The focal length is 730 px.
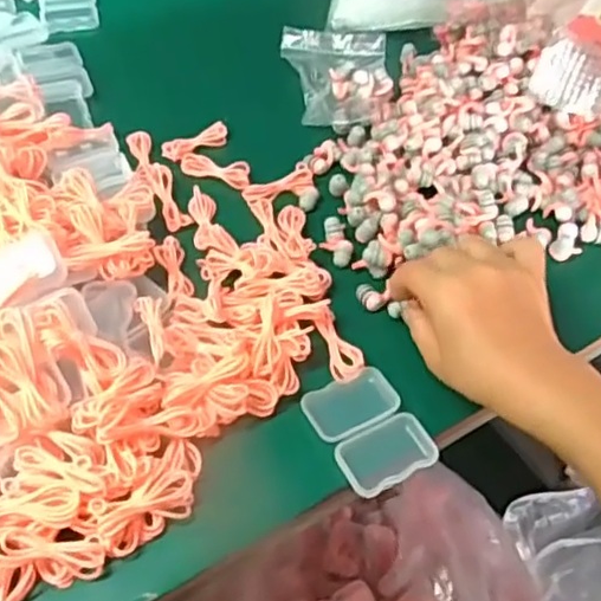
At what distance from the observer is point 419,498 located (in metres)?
0.73

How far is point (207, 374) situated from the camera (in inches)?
16.97

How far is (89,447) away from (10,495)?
1.84 inches

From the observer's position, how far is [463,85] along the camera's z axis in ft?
2.03

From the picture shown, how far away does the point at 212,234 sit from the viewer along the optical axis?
52.0cm

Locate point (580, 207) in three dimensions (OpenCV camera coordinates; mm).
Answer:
(210, -70, 549)

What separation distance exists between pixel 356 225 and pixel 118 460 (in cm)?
24.5

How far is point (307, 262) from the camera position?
0.51m

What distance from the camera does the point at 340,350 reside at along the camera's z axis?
468mm

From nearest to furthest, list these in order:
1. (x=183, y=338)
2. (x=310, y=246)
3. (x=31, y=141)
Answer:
(x=183, y=338)
(x=310, y=246)
(x=31, y=141)

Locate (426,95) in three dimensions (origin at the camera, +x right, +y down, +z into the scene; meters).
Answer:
(0.105, -0.171, 0.611)

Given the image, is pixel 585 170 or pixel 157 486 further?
pixel 585 170

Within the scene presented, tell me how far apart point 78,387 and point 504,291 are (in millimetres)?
252

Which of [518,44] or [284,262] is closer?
[284,262]

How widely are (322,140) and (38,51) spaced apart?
0.28m

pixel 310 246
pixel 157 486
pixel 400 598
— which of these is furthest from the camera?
pixel 400 598

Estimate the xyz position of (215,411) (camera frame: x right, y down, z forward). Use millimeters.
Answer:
(-50, 66, 428)

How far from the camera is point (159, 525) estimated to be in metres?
0.39

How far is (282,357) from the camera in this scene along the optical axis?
44.8cm

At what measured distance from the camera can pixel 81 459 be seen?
1.296ft

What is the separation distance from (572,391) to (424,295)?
99 millimetres

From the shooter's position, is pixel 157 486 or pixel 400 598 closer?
pixel 157 486

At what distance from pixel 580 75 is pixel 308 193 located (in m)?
0.25
